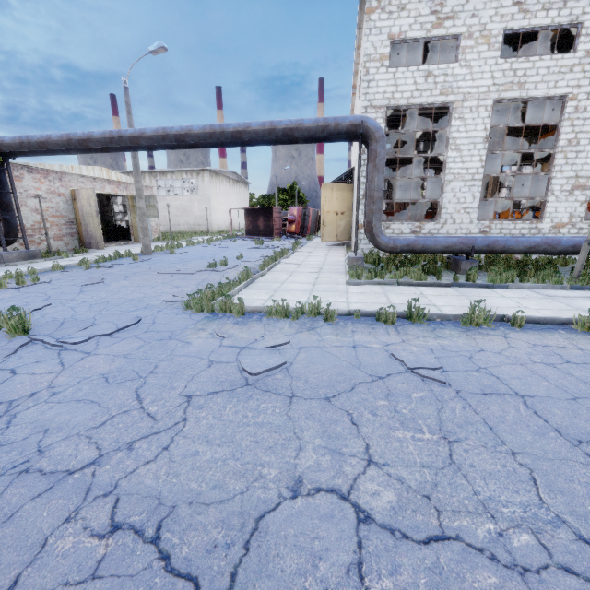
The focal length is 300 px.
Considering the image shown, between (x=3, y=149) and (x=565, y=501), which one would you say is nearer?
(x=565, y=501)

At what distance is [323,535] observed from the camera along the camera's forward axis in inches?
75.2

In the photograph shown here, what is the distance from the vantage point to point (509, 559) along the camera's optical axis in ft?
5.80

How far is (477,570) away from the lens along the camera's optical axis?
5.62ft

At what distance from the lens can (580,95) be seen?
12.3 metres

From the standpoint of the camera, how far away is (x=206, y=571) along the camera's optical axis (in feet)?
5.64

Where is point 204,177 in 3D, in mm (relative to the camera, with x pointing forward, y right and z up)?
(36562, -11254, 14568)

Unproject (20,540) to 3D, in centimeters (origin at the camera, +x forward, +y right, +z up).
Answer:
(189, -176, -157)

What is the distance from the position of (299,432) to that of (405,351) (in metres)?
2.41

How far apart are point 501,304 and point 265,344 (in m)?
5.78

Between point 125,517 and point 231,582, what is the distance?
0.89 meters

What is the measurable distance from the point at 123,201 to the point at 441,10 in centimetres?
3913

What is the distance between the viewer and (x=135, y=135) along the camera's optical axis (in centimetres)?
1112

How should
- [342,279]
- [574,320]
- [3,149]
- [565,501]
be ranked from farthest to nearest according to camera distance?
[3,149] > [342,279] > [574,320] > [565,501]

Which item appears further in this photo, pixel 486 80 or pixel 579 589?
pixel 486 80

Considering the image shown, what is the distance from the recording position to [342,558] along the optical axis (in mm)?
1779

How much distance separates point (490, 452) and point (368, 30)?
54.3 ft

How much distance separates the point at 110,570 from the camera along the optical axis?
1.73 m

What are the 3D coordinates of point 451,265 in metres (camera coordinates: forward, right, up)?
(11.42, 6.05, 1.12)

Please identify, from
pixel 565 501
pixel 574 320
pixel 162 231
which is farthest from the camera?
pixel 162 231

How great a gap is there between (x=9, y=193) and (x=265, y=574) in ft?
63.8

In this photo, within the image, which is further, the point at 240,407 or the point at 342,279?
the point at 342,279

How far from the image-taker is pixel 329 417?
304cm
